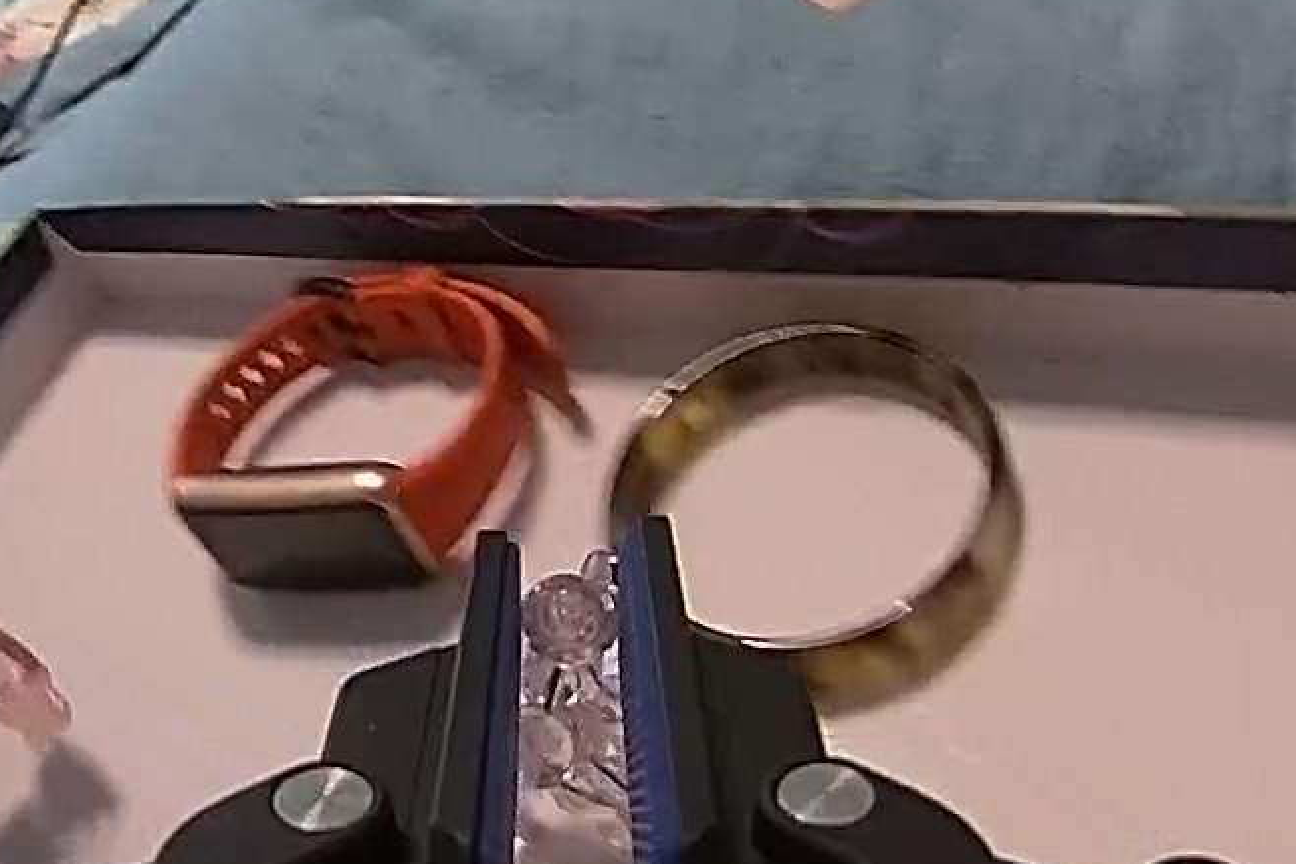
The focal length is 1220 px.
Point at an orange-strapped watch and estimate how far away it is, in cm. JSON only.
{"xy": [282, 520], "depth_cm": 18.8}
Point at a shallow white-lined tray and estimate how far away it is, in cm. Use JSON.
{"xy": [1251, 635], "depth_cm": 13.9}
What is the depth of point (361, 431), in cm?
22.6
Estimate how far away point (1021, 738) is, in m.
0.142
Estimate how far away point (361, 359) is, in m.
0.240
